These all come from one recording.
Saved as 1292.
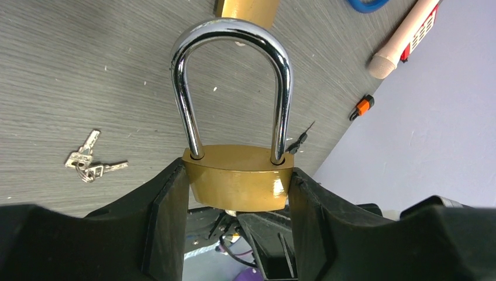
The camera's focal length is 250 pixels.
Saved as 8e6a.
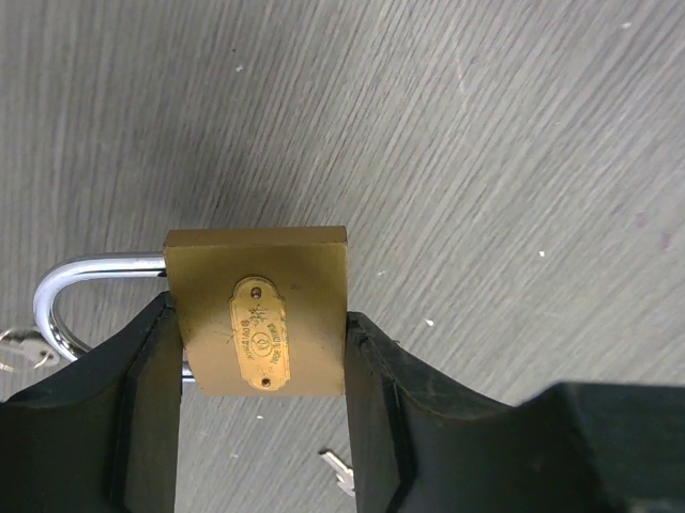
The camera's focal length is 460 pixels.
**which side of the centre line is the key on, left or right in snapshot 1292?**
Left

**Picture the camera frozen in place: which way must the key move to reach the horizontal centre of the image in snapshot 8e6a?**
Right

